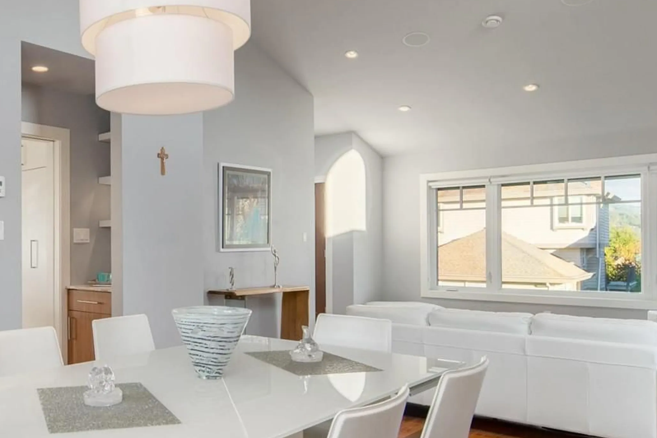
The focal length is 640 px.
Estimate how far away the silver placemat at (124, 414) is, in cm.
167.5
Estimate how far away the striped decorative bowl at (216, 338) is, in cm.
204.7
